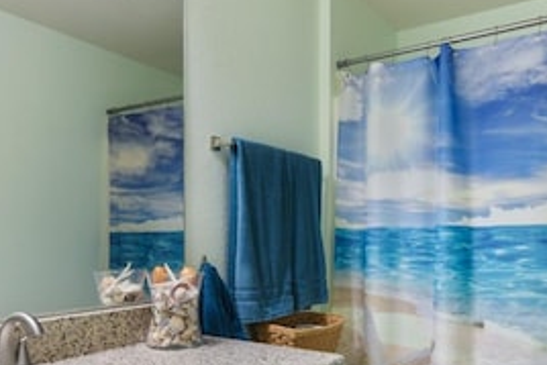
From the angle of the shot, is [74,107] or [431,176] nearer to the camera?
[74,107]

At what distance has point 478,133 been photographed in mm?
1929

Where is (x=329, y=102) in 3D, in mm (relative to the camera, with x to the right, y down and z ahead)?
(236, -323, 2190)

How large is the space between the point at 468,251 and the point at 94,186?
4.36 ft

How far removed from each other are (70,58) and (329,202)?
3.97ft

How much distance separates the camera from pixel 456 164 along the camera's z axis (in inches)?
75.7

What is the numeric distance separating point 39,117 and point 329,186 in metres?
1.25

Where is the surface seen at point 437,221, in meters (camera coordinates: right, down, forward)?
(0.62, 0.16, 1.91)

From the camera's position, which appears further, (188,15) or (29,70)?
(188,15)

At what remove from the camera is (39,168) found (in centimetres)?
121

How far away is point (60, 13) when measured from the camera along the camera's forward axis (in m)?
1.28

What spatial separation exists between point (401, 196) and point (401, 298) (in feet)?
1.32

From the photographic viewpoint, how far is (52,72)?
1249 millimetres

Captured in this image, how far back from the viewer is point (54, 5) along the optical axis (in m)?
1.27

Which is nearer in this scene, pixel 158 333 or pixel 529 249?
pixel 158 333

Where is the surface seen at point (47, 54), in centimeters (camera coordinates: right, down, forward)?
(-54, -30, 125)

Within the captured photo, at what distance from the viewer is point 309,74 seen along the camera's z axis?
2134 mm

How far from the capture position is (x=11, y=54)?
1175 millimetres

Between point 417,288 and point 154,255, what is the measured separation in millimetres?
1061

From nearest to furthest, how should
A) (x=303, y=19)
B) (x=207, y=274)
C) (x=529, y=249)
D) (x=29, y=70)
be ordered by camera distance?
(x=29, y=70)
(x=207, y=274)
(x=529, y=249)
(x=303, y=19)

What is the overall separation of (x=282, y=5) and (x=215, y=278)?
110 cm

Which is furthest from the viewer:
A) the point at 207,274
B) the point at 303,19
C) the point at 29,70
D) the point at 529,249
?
the point at 303,19

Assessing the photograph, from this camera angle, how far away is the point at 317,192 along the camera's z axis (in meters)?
2.02
